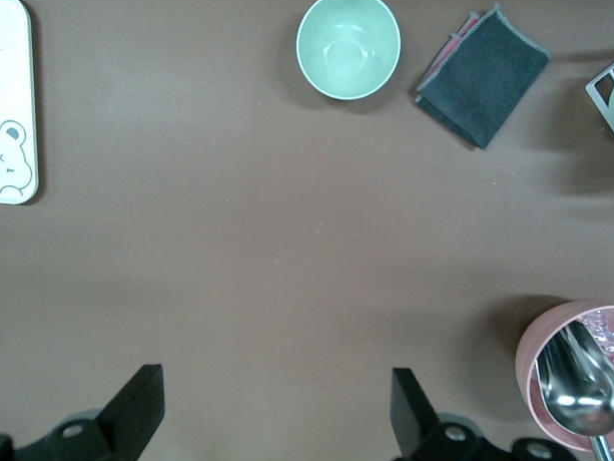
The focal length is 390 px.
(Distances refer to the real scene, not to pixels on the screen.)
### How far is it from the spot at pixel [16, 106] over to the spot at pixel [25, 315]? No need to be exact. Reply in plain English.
12 in

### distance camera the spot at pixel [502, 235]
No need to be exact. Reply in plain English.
21 in.

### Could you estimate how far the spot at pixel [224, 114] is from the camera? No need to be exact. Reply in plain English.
Roughly 20 in.

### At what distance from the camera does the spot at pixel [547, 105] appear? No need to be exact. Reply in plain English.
The camera is 20 in from the spot at pixel [547, 105].

